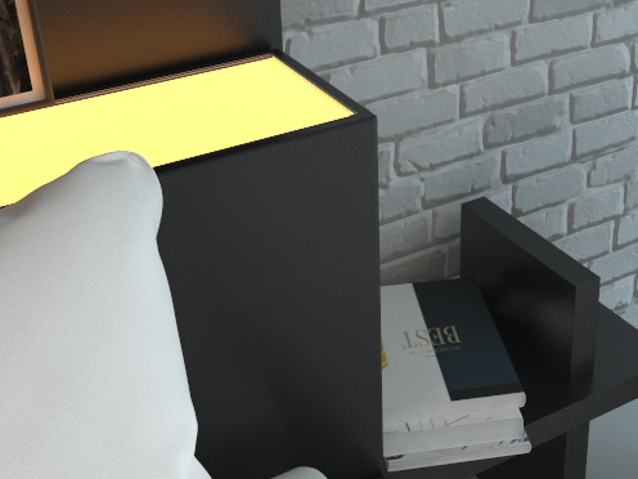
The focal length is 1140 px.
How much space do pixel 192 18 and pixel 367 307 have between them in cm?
35

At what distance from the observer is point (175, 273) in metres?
1.05

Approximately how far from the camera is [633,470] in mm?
1760

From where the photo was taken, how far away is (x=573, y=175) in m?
1.69

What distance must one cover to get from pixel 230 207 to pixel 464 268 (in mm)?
645

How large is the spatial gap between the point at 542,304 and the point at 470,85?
307 millimetres

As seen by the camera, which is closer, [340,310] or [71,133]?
[71,133]

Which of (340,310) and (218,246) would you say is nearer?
(218,246)

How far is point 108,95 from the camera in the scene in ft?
3.76

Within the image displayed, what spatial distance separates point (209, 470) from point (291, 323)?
0.17 m

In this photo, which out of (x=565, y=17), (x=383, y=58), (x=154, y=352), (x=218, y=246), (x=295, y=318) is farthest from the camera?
(x=565, y=17)

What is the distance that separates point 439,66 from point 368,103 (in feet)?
0.37

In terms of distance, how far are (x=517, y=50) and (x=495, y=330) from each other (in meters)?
0.38

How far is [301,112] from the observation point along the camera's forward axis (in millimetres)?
1096

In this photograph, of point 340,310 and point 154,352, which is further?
point 340,310

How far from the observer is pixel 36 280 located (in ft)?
2.69

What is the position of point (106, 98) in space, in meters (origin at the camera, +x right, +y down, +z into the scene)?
(-0.21, -0.14, 1.14)

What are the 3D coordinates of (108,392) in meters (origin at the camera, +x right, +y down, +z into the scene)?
(-0.14, 0.10, 0.82)

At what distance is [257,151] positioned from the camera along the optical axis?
104 centimetres

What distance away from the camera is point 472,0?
4.77 ft

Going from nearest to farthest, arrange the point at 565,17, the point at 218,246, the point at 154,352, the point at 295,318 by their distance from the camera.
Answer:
1. the point at 154,352
2. the point at 218,246
3. the point at 295,318
4. the point at 565,17

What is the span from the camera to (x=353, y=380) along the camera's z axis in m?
1.22

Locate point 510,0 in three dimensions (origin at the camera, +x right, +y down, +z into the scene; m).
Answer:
(0.25, -0.32, 1.48)
